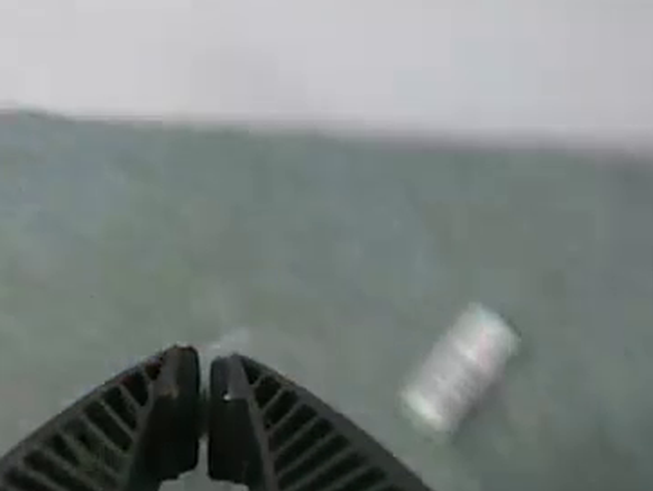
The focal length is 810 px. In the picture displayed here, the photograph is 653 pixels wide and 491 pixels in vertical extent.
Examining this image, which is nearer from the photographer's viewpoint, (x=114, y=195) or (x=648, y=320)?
(x=648, y=320)

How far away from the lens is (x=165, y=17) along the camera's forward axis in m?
0.47

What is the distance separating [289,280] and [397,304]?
0.06 m

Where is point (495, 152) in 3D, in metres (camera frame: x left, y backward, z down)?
(-0.094, -0.460, -0.052)

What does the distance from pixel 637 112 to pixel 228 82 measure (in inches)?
9.10

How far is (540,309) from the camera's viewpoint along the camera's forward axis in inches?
15.12

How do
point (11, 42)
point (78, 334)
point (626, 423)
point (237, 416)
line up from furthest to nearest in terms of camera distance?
point (11, 42) > point (78, 334) > point (626, 423) > point (237, 416)

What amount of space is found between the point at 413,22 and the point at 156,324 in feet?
0.68

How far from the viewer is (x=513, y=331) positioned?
1.236 ft

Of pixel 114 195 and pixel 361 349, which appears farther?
pixel 114 195

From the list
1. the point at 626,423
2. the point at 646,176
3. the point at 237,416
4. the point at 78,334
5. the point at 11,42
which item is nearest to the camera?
the point at 237,416

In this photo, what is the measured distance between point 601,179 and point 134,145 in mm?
265

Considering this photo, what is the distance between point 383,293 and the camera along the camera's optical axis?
396 millimetres

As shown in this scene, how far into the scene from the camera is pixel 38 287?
1.342 ft

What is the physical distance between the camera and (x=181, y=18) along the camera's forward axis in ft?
1.53

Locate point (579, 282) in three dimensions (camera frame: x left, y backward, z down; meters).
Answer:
(-0.118, -0.394, 0.017)

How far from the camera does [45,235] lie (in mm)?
435

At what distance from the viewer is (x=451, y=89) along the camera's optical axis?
1.507ft

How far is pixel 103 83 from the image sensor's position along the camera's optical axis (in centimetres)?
51.4

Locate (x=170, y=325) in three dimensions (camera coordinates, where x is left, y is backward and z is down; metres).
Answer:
(0.075, -0.388, 0.039)

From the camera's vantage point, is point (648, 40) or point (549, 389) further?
point (648, 40)

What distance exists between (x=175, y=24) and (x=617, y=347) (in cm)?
29.4

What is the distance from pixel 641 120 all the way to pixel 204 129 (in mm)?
246
